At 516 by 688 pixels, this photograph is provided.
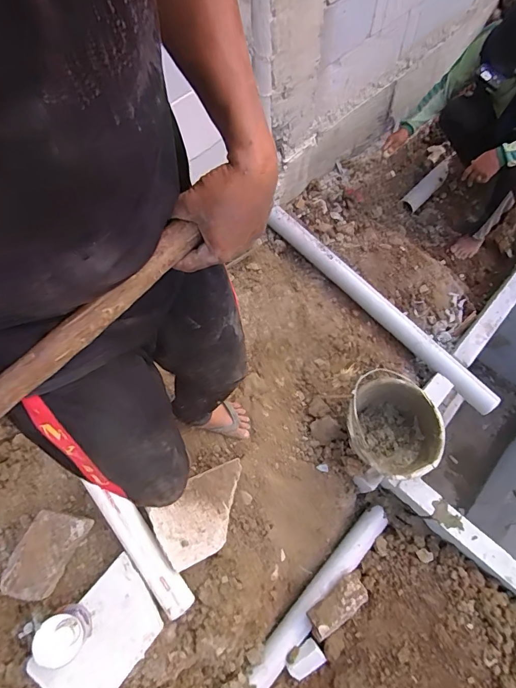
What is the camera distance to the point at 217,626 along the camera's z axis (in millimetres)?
1089

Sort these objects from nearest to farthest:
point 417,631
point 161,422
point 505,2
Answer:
point 161,422
point 417,631
point 505,2

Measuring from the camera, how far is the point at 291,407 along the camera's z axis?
133.2 centimetres

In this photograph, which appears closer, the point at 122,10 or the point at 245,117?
the point at 122,10

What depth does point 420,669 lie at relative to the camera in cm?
109.5

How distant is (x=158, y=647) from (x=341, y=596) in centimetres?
52.6

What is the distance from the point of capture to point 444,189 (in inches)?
72.38

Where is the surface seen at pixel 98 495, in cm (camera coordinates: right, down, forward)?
(-40.6, 38.9, 107.6)

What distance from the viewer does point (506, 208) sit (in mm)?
1502

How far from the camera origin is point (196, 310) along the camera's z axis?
0.613m

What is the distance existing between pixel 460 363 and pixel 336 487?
625 mm

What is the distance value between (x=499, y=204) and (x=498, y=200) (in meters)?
0.027

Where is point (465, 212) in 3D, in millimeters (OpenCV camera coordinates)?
(942, -598, 1795)

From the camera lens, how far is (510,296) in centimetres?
155.1

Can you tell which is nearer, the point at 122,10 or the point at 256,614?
the point at 122,10

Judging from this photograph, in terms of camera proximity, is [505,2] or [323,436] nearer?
[323,436]

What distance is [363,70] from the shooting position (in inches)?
57.48

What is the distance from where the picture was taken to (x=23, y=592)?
0.989 meters

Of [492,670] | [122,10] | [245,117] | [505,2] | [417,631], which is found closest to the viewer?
[122,10]

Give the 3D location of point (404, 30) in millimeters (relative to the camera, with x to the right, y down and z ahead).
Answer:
(540, -1152, 1461)

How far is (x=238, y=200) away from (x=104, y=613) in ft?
3.398

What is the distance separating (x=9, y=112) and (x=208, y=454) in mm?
1108

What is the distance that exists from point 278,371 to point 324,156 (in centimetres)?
91.5
